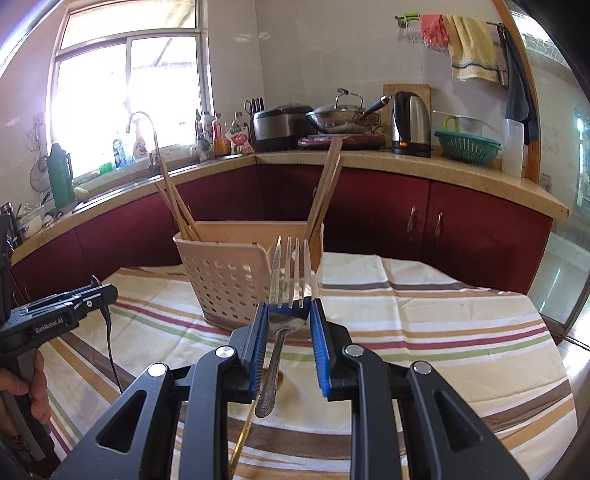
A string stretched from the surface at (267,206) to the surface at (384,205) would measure 557 mm.
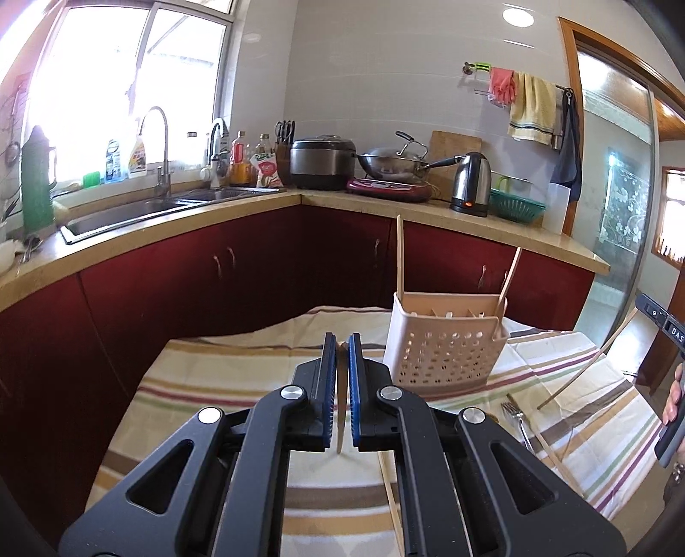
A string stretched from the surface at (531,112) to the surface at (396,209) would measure 859 mm.
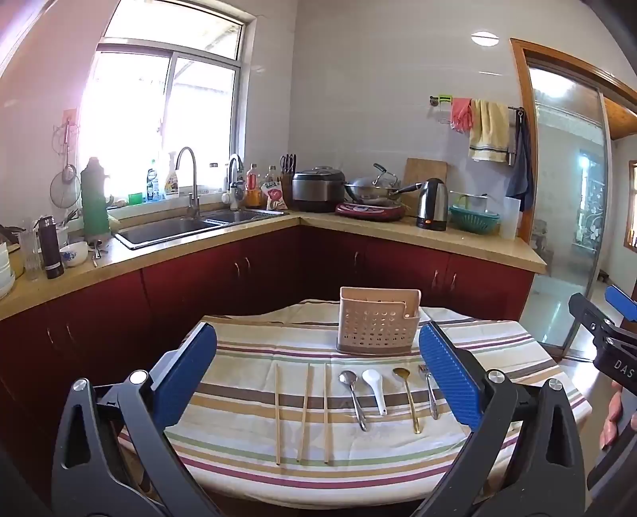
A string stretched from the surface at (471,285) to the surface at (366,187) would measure 677 mm.
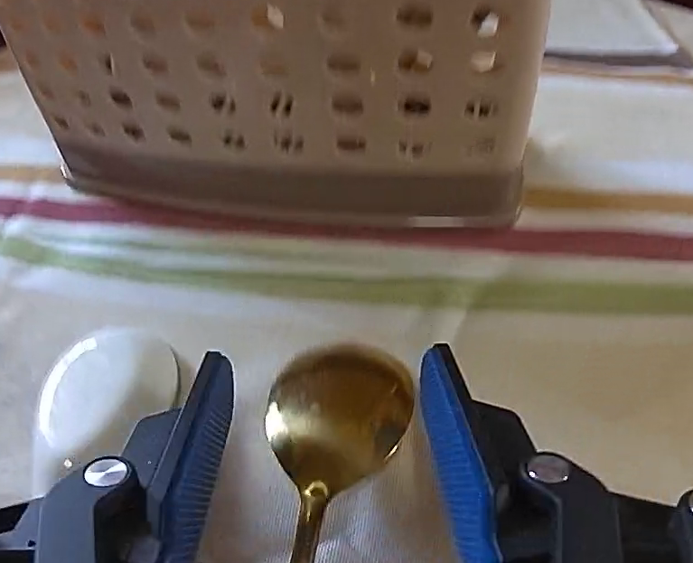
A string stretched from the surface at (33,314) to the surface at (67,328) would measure 17 mm.
